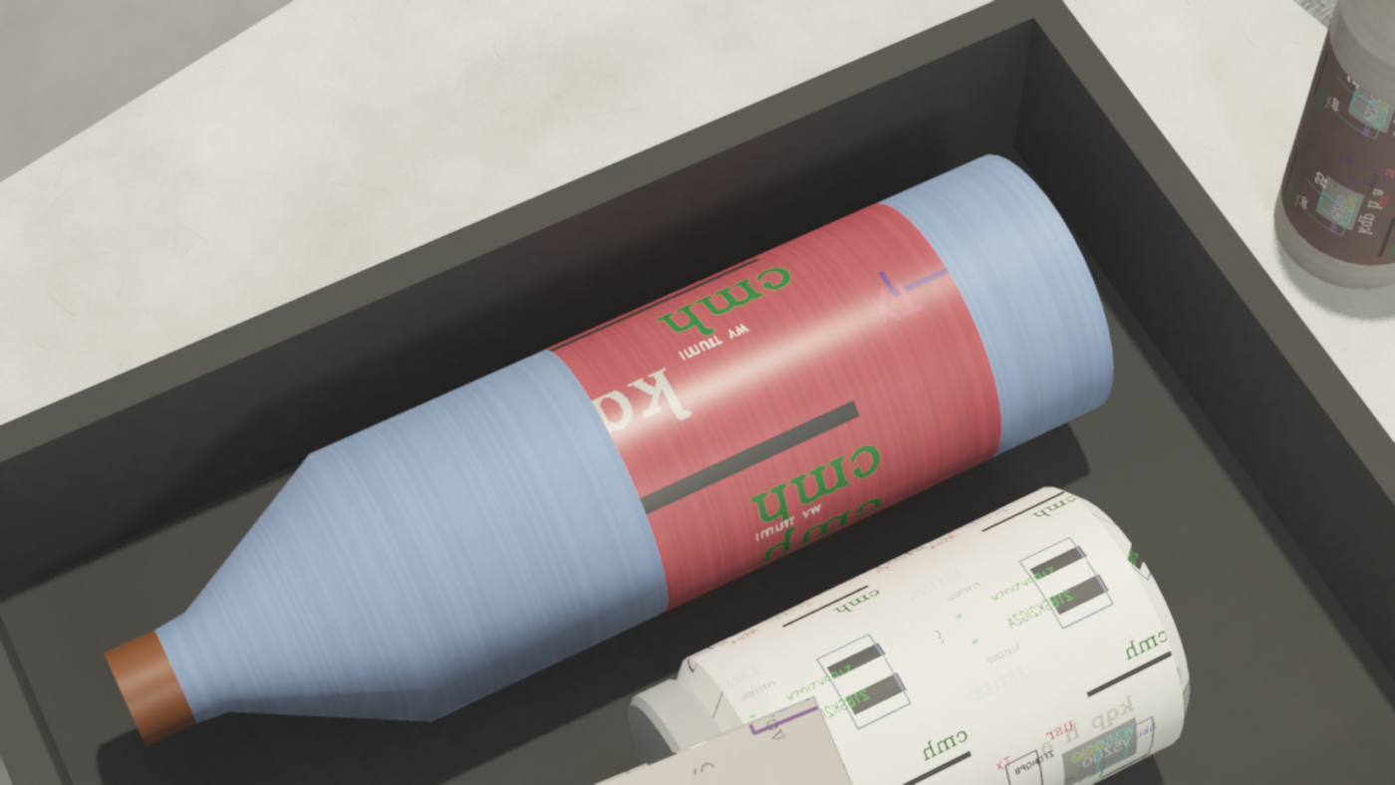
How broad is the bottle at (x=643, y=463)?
Approx. 0.086 metres.
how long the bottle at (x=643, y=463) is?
Approx. 0.312 metres.
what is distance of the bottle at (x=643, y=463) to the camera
Approx. 0.787 metres.
